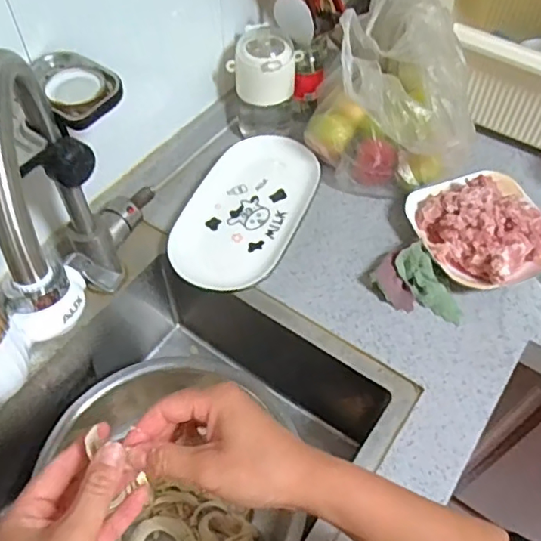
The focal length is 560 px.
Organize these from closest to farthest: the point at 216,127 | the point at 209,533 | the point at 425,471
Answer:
1. the point at 425,471
2. the point at 209,533
3. the point at 216,127

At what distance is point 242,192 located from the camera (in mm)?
803

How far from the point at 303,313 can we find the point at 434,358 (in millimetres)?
164

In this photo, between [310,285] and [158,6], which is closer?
[310,285]

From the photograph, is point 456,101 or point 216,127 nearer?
point 456,101

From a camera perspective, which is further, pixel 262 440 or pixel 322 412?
pixel 322 412

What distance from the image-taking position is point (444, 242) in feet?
2.367

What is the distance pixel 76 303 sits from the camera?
405mm

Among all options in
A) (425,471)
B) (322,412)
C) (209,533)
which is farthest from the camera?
(322,412)

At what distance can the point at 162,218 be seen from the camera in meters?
0.774

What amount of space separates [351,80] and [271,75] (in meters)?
0.128

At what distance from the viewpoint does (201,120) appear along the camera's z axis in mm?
842

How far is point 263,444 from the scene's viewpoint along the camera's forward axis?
36.1cm

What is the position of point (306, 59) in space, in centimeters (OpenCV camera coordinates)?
(5.2, -30.4, 80.5)

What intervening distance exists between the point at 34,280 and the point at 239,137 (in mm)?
556

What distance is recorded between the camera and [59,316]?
1.298 ft

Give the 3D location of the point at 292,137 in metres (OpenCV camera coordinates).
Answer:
(0.033, -0.202, 0.852)

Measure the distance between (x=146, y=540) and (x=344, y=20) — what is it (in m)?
0.687

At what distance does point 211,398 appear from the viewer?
0.378 metres

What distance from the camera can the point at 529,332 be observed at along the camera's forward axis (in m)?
0.678

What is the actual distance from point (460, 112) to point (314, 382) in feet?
1.319

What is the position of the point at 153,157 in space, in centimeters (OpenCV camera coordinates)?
(-16.6, -16.0, 79.4)

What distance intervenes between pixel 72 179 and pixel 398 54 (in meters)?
0.438
